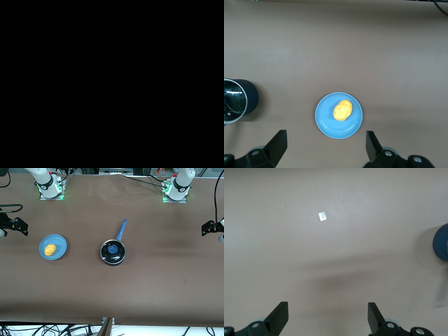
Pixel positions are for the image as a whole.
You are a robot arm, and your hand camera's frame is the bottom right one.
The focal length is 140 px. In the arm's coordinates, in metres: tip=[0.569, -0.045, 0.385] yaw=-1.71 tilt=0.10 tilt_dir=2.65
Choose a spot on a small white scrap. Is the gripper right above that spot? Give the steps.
Small white scrap: at (322, 216)
Going straight down, the gripper lands at: (337, 251)
Error right in the image: about -0.058 m
Error up in the image: about 0.138 m
Image right, in the arm's axes = (cos(yaw), sin(yaw)) = (cos(-1.71), sin(-1.71)) = (-0.139, -0.990)
Image up, in the arm's axes = (-sin(yaw), cos(yaw)) = (0.990, -0.139)
Move = error right * image right + error up * image up = -0.058 * (-0.139, -0.990) + 0.138 * (0.990, -0.139) = (0.145, 0.038) m
New position = tip + move = (0.569, -0.045) + (0.145, 0.038) = (0.714, -0.007) m
Length of the move = sqrt(0.145^2 + 0.038^2) = 0.150 m
Lined up (within 0.02 m)? 0.150 >= 0.02, so no
